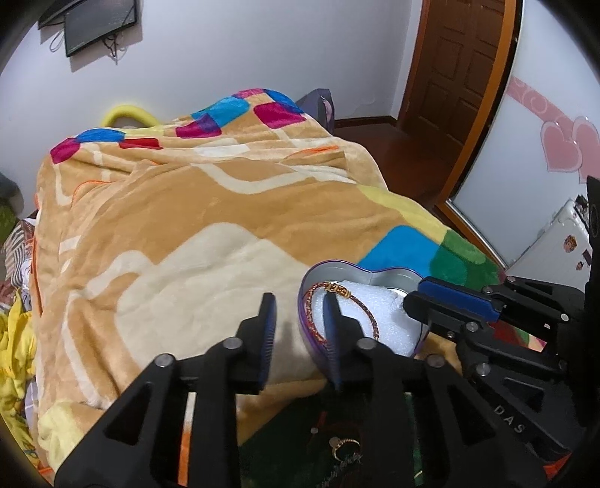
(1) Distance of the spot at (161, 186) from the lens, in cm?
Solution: Approximately 22.4 cm
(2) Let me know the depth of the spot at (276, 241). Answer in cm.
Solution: Approximately 21.8 cm
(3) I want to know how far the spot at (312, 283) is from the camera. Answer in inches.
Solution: Approximately 6.5 in
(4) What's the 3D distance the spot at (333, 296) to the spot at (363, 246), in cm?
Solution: Approximately 11.1 cm
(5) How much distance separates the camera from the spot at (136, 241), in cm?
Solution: Approximately 19.0 cm
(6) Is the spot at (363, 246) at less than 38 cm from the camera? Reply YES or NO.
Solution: YES
